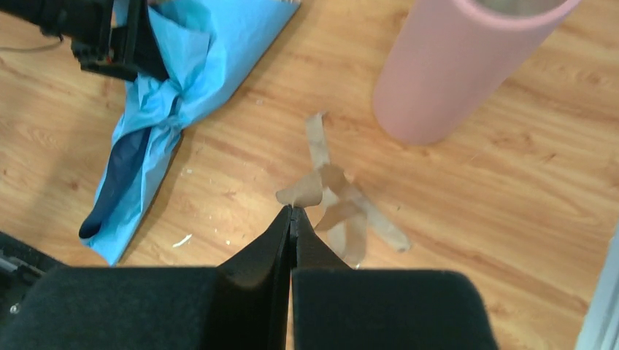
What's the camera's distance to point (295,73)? 48.4 cm from the camera.
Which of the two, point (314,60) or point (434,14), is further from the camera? Point (314,60) is farther.
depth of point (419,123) Depth: 36.1 cm.
